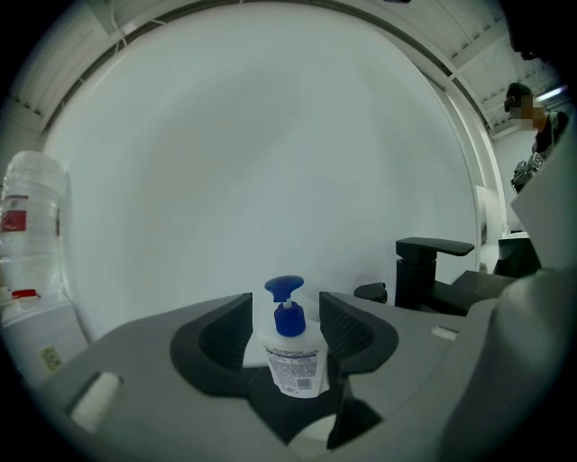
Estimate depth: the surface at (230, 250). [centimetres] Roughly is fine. 17 centimetres
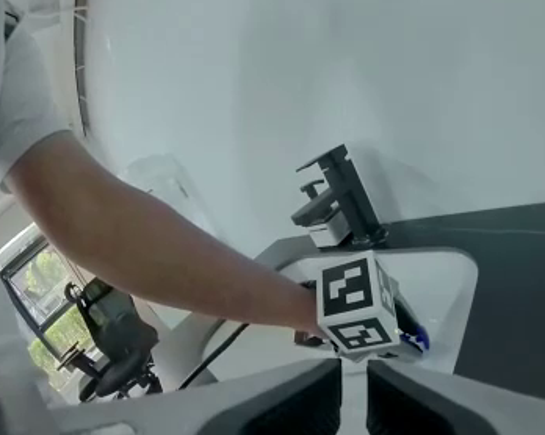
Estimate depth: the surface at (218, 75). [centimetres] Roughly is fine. 61 centimetres
